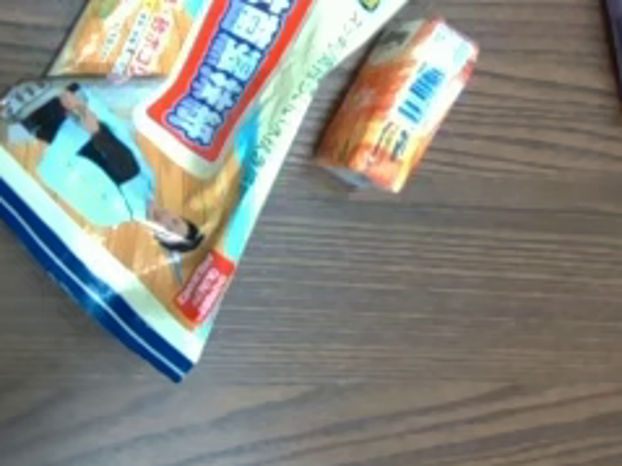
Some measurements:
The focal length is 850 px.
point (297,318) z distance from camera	0.40 meters
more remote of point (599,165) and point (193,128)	Point (599,165)
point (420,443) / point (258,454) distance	0.08 meters
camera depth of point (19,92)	0.32 meters
